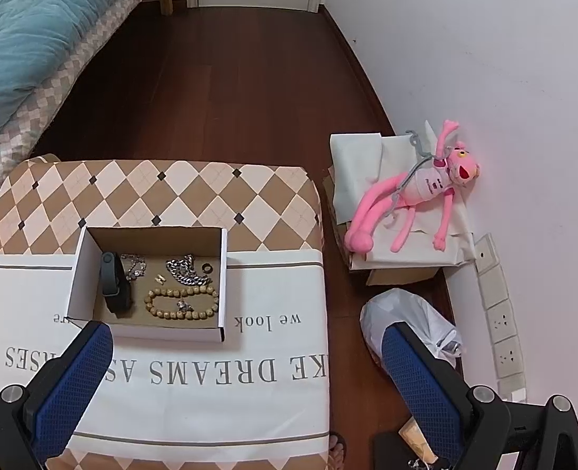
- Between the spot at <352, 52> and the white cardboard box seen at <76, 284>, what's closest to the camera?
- The white cardboard box seen at <76, 284>, it seems.
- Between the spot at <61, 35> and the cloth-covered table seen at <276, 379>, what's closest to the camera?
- The cloth-covered table seen at <276, 379>, it seems.
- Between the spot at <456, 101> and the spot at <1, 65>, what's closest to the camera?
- The spot at <1, 65>, it seems.
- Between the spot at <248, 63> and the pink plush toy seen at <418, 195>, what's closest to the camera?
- The pink plush toy seen at <418, 195>, it seems.
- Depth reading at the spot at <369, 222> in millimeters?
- Close to 769 mm.
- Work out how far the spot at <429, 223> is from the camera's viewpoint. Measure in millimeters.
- Its depth is about 841 mm.
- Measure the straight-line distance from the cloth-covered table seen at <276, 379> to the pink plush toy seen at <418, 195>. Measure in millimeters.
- Best guess: 645 mm.
